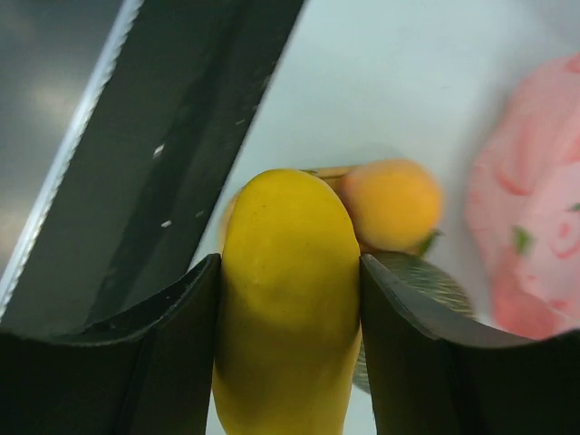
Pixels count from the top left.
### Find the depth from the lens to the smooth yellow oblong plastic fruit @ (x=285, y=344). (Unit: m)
0.114 meters

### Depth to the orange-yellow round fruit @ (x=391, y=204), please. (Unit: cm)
26.9 centimeters

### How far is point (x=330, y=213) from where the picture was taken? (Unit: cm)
13.1 centimeters

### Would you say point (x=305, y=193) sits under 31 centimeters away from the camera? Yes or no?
yes

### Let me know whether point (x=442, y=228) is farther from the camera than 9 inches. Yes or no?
yes

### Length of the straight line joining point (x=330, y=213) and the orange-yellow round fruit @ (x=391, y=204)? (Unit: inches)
5.9 inches

